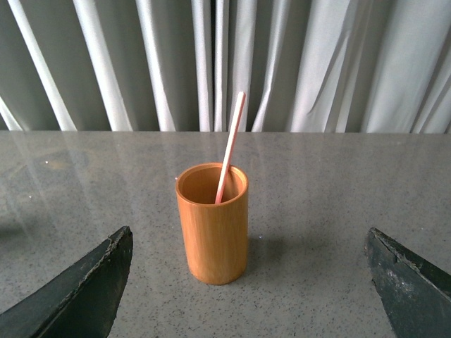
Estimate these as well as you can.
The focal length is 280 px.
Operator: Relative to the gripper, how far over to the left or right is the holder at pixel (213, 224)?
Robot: My estimate is 20 mm left.
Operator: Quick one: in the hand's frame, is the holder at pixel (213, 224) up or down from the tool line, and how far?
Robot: Move the gripper 121 mm down.
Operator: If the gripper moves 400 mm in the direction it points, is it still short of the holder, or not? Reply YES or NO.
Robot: NO.
